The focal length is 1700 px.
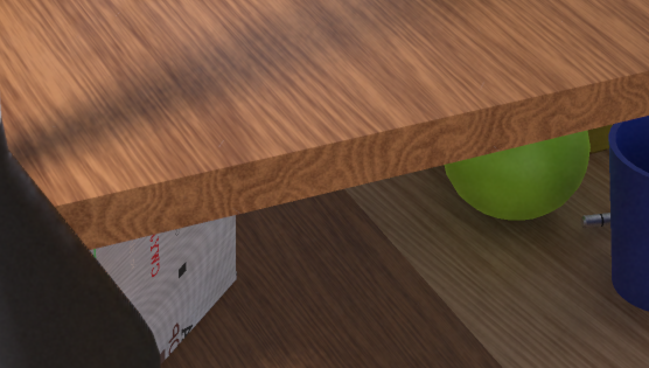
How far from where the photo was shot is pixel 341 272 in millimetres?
766

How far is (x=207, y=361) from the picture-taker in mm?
710

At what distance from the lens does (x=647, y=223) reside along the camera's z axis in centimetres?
74.3

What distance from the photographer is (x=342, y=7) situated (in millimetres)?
520

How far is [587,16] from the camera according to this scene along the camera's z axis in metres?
0.520

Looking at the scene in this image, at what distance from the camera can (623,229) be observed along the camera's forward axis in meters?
0.757

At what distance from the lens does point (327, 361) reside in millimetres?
712

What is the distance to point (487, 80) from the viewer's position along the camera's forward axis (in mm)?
485

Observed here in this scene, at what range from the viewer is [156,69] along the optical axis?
1.589ft
